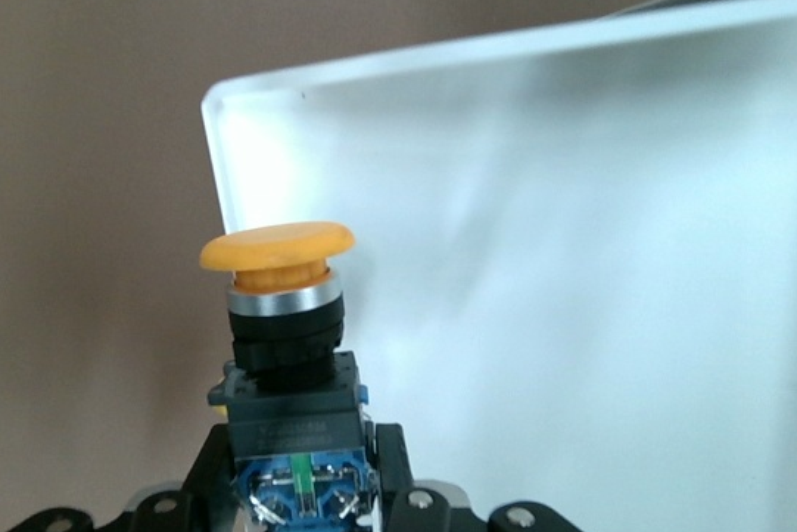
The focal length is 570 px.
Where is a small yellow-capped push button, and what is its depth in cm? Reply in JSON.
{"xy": [273, 258], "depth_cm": 13.7}
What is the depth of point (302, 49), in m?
0.39
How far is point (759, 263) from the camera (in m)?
0.23
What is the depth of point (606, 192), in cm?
22.6
